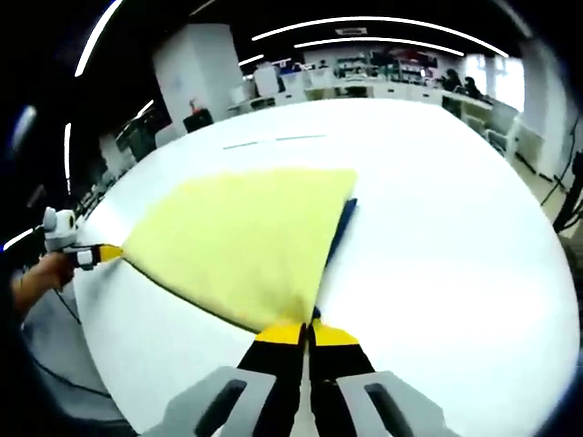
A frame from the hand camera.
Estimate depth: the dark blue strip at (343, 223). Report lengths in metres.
Somewhere near 0.172 m.
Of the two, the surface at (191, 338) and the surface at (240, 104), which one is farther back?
Farther: the surface at (240, 104)
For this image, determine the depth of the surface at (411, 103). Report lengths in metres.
The depth is 0.594 m.
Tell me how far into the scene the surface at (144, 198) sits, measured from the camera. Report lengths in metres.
Looks like 0.396 m.
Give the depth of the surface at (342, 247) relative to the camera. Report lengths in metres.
It's about 0.163 m away.
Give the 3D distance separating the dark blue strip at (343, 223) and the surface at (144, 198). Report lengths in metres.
That's roughly 0.527 m.
